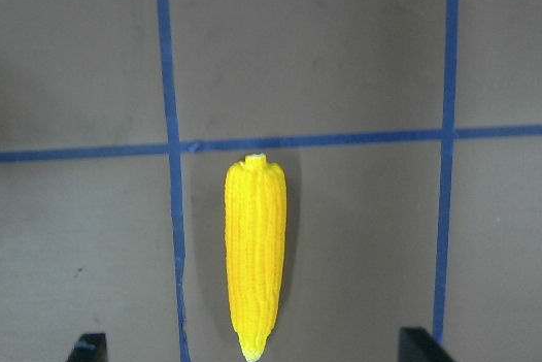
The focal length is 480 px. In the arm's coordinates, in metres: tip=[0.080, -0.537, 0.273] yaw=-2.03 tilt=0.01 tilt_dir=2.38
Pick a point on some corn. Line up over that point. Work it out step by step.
Corn: at (255, 191)
Where the gripper would land: (232, 208)
Gap right in the picture ≈ 0.018 m
Gap up in the picture ≈ 0.014 m
Picture right, in the arm's axes = (cos(yaw), sin(yaw)) = (cos(-2.03), sin(-2.03)) = (-0.443, -0.896)
Picture up, in the arm's axes = (-sin(yaw), cos(yaw)) = (0.896, -0.443)
Move = gap right × picture right + gap up × picture up = 0.018 × (-0.443, -0.896) + 0.014 × (0.896, -0.443) = (0.005, -0.022) m
New position = tip + move = (0.080, -0.537) + (0.005, -0.022) = (0.085, -0.559) m
Length of the move = √(0.005² + (-0.022)²) = 0.023 m
Already lined up (within 0.02 m)? 0.023 ≥ 0.02, so no
